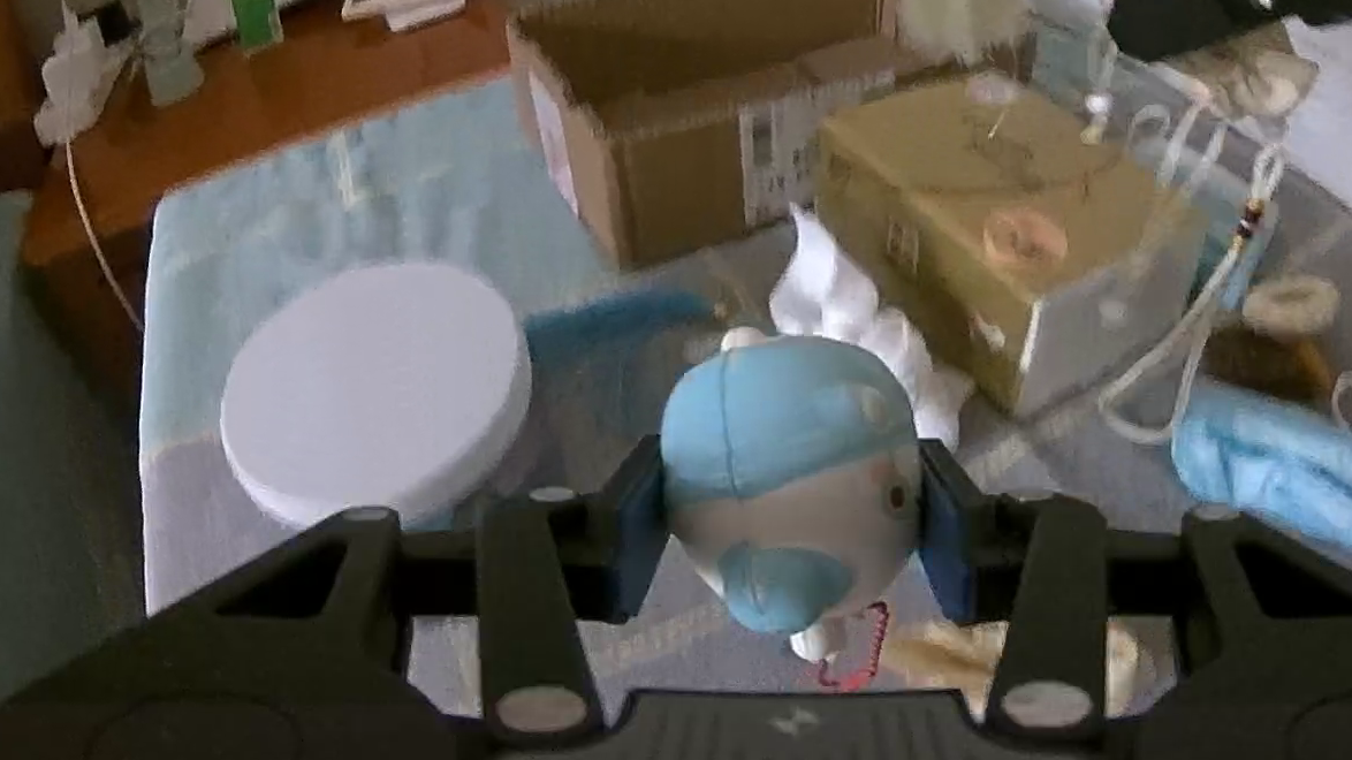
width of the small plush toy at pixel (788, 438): 4 cm
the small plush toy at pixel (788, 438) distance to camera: 12 cm
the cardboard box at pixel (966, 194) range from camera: 30 cm
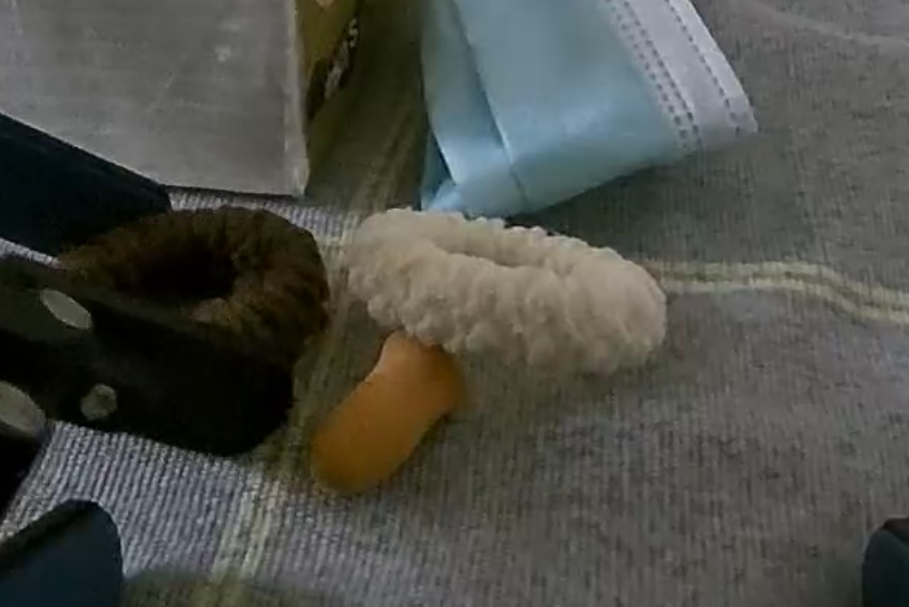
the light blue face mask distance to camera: 20 cm
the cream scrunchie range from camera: 16 cm
